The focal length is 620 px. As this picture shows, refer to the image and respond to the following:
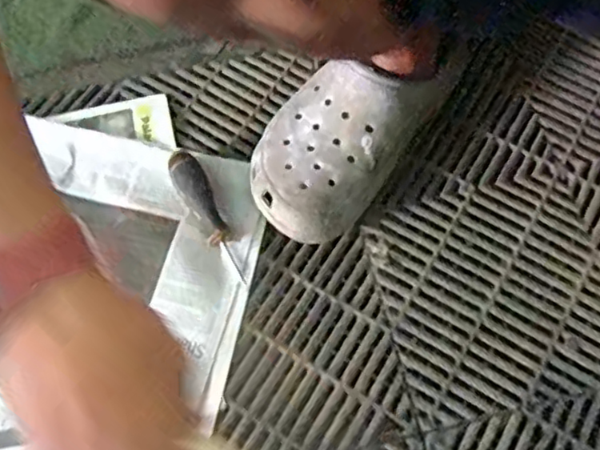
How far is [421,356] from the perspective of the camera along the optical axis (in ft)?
1.76

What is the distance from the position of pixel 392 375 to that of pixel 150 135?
12.83 inches

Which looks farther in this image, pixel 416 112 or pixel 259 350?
pixel 416 112

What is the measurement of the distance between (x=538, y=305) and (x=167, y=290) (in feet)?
1.08

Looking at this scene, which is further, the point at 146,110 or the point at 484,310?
the point at 146,110

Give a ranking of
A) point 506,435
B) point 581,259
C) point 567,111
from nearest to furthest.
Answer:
point 506,435, point 581,259, point 567,111

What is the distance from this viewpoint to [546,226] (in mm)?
580

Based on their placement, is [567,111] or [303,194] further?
[567,111]

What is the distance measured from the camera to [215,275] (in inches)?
22.00

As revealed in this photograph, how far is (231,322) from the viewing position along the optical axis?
1.796 feet

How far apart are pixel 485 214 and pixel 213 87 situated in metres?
0.30

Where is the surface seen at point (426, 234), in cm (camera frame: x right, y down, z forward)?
(11.8, 0.9, 58.2)

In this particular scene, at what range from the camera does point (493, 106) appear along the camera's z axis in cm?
63.2

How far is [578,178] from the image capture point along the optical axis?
1.957 ft

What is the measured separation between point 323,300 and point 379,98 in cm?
18.6

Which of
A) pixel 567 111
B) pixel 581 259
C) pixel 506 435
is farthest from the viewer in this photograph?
pixel 567 111

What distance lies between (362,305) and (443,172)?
156mm

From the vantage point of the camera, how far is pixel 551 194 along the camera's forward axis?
0.59 metres

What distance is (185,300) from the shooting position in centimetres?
54.8

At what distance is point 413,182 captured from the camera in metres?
0.60

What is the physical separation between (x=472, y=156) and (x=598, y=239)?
0.450 feet

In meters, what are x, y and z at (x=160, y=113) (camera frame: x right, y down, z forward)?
(-0.141, -0.113, 0.631)

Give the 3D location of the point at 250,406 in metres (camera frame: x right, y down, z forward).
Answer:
(-0.041, 0.152, 0.523)
